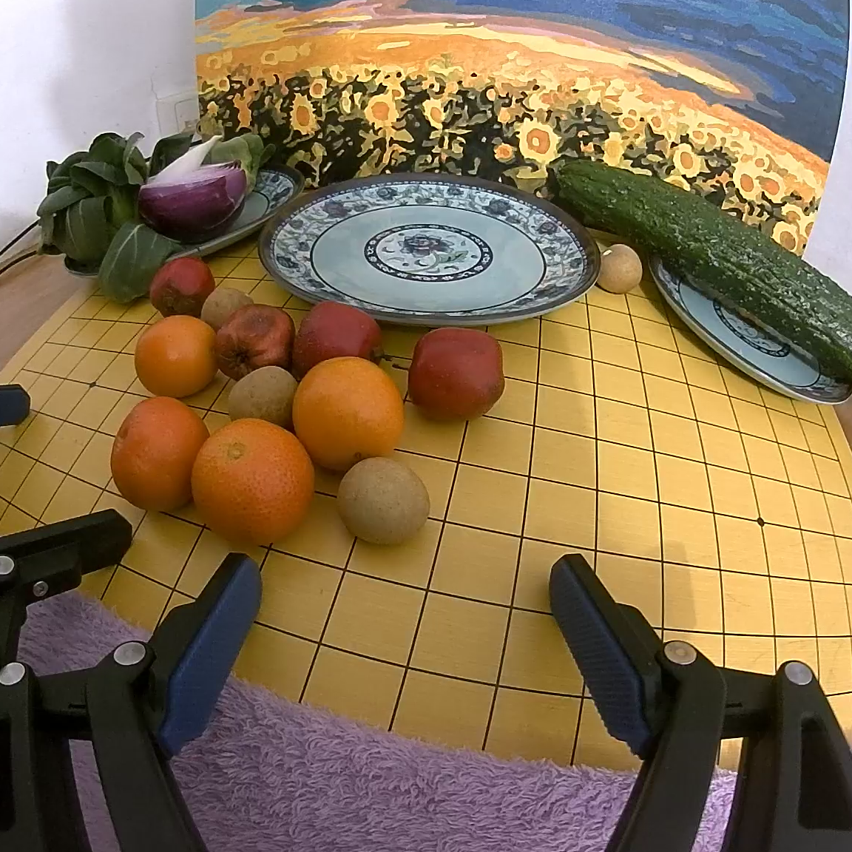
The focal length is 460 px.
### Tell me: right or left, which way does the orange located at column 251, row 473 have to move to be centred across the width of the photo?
Right.

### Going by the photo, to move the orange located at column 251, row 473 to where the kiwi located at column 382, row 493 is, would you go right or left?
Right.

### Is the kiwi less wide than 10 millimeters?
No.

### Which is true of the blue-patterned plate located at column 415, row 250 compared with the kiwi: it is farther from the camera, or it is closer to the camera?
Farther.

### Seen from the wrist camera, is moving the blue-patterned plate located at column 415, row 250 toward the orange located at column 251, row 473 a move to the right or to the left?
Left.

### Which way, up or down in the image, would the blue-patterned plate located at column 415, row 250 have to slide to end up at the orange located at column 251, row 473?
Down.

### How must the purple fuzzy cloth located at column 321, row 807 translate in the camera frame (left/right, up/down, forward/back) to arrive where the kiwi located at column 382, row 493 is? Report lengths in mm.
Right: 14 millimeters, up: 71 millimeters, forward: 38 millimeters.

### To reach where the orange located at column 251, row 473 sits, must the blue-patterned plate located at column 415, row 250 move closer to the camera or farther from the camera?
Closer.

